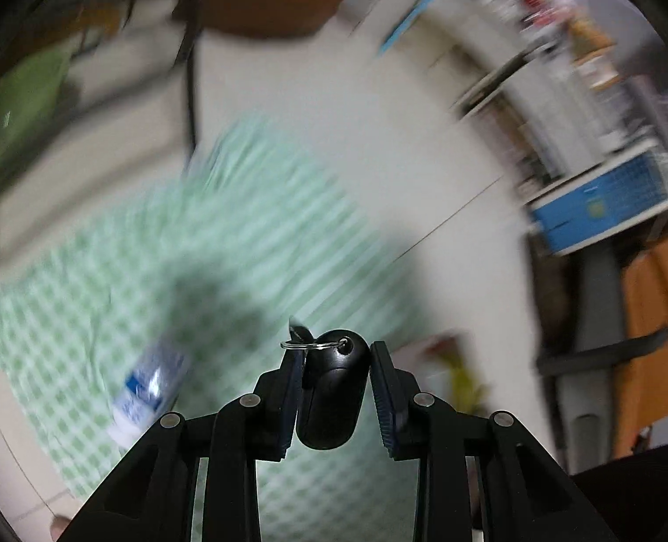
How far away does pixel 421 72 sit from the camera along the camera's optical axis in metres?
0.81

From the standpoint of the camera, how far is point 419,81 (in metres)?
0.85

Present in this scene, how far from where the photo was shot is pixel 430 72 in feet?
2.60

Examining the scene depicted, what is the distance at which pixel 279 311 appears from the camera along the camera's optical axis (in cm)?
41.4

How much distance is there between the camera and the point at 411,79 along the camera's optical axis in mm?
860

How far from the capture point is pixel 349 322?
1.504ft

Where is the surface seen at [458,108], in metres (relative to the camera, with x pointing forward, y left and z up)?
(0.813, -0.460, 0.610)

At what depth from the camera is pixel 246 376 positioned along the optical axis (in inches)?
14.13

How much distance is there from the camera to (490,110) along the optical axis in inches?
28.86

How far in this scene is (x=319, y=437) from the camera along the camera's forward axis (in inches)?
4.82
